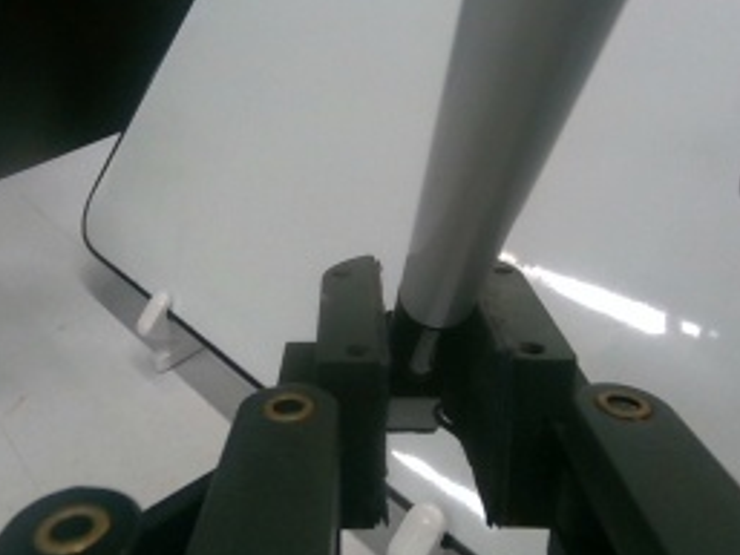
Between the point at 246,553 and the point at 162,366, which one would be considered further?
the point at 162,366

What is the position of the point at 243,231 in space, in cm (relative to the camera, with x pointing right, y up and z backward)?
(-5.7, 2.1, -28.1)

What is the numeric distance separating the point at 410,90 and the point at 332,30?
6.6cm

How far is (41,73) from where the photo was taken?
51.9 centimetres

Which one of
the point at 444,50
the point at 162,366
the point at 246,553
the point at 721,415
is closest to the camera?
the point at 246,553

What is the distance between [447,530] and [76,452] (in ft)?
0.57

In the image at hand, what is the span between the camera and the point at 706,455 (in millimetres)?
64

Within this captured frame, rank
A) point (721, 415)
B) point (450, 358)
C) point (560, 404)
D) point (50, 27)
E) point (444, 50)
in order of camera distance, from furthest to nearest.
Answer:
point (50, 27)
point (444, 50)
point (721, 415)
point (450, 358)
point (560, 404)

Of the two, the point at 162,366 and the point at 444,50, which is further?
the point at 162,366

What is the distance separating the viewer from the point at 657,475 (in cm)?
6.1

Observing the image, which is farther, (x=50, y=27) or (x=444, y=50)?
(x=50, y=27)

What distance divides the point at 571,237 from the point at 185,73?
0.825 feet

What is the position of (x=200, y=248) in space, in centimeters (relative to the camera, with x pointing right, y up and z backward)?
(-8.0, 1.4, -29.5)

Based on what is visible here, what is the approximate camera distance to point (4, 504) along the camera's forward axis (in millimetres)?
255

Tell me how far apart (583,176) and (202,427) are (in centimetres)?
18.8

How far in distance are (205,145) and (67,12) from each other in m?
0.30

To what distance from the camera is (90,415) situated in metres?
0.29

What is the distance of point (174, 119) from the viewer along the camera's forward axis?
0.34m

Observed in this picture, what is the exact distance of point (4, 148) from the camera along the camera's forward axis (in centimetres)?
52.4

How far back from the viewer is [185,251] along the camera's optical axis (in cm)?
30.1

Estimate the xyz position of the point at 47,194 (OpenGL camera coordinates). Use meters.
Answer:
(-0.252, 0.066, -0.484)

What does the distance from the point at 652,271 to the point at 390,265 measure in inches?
3.52

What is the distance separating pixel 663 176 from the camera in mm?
185
